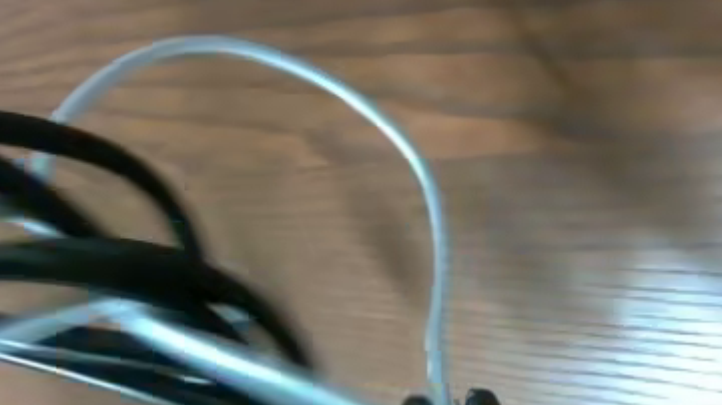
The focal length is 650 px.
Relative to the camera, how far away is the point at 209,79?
26.9cm

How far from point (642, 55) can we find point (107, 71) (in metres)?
0.253

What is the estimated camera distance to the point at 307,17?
8.88 inches

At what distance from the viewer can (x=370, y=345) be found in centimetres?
23.0

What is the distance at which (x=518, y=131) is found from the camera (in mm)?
177

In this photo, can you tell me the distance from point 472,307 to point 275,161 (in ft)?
0.315

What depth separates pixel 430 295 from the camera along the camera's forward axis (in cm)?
20.8

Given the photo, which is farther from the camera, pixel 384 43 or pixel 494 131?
pixel 384 43

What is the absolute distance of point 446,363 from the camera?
208mm

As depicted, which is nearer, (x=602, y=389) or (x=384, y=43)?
(x=602, y=389)

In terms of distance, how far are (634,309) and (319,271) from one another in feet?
0.387

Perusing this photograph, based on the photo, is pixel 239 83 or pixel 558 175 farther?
pixel 239 83

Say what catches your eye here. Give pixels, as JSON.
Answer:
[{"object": "white cable", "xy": [325, 79]}]

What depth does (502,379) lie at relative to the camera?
0.635ft

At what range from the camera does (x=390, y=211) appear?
21.4 cm

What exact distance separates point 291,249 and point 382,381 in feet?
0.199

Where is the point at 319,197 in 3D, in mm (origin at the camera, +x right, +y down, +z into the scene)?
(-14, -2, 236)

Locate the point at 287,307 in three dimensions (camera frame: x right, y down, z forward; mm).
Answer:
(-28, 41, 259)
